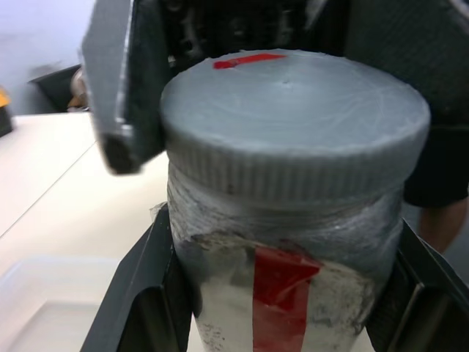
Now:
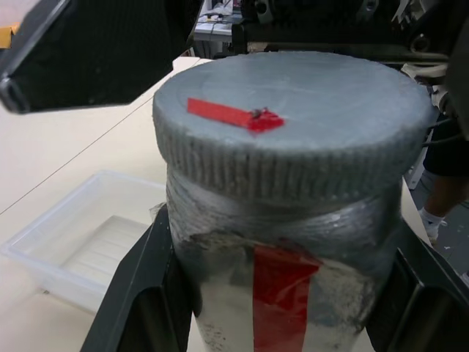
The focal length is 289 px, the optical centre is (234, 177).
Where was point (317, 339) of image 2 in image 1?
on the gripper
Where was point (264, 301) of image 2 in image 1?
on the gripper
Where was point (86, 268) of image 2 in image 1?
out of view
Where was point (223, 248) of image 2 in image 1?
on the gripper
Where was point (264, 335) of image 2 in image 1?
on the gripper
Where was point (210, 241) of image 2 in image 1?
on the gripper
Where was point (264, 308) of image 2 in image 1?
on the gripper
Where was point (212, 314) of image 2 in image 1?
on the gripper
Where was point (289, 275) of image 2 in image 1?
on the gripper
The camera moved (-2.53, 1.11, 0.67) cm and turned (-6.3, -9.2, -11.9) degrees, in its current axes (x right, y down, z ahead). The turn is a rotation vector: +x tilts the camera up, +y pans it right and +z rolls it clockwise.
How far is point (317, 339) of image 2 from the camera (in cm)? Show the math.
Match in image 1: it moves with the camera, so can't triangulate
Depth ~ 6.5 cm
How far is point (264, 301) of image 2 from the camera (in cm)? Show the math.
Match in image 1: it moves with the camera, so can't triangulate
Depth ~ 5.9 cm
